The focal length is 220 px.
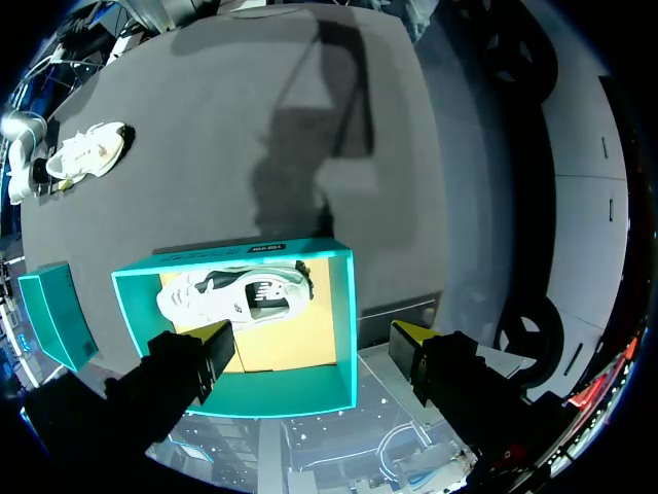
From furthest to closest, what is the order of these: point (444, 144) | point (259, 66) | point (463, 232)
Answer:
point (463, 232)
point (444, 144)
point (259, 66)

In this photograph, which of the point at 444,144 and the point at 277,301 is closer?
the point at 277,301

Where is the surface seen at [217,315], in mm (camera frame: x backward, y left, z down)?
(-292, 159, 105)

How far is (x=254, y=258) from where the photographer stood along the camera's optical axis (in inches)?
9.96

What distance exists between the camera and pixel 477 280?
1244 millimetres

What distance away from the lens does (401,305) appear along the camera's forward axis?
0.454 m

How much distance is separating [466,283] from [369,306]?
1185mm

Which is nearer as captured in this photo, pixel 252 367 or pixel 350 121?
pixel 350 121

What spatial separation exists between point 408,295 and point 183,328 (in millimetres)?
505

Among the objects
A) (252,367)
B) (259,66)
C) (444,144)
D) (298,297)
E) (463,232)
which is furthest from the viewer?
(463,232)

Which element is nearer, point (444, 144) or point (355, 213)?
point (355, 213)

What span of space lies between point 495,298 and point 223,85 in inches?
80.10

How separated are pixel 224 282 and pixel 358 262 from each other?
0.248 m

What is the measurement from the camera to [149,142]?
310mm

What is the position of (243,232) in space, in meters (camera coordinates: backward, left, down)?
(-0.376, 0.143, -0.026)

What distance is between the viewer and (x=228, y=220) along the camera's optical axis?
36.8cm

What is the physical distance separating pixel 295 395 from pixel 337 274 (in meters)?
0.258

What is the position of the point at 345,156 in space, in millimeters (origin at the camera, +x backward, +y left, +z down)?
(-381, -44, -167)

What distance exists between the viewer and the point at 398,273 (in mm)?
438

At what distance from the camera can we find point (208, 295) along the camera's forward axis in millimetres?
293

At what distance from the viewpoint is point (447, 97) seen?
1.023 metres

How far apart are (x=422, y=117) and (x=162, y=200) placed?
57.4cm

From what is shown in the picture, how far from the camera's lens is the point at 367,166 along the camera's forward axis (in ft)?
1.281
